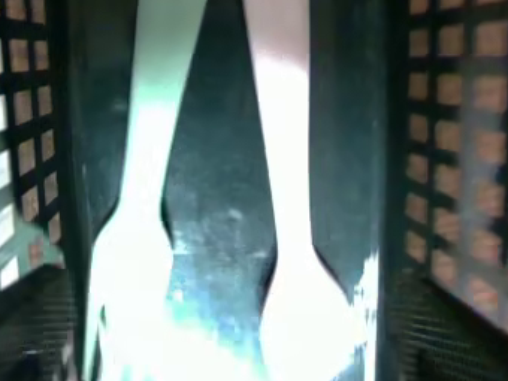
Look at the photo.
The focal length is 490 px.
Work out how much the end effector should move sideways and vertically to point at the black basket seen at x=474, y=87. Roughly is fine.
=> Right by 6 cm, up by 3 cm.
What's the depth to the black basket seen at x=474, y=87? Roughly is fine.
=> Around 12 cm.
